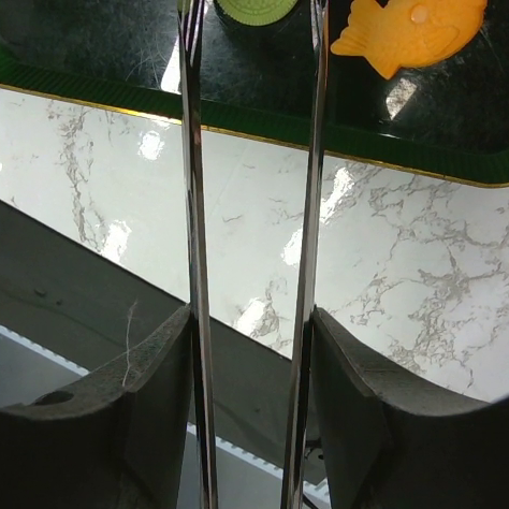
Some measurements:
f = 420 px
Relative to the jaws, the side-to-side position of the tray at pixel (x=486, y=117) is 0.116 m right.
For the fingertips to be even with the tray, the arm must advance 0.104 m.
